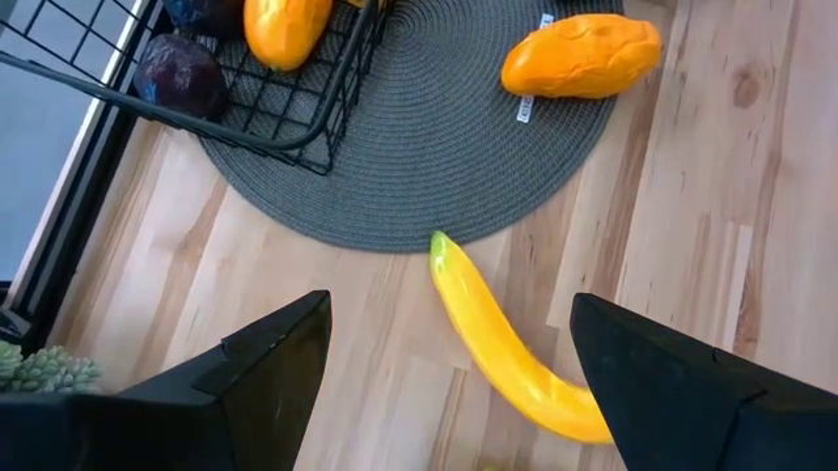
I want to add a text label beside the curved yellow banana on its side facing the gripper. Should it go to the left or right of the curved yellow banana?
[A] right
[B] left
B

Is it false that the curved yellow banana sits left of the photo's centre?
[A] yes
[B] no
A

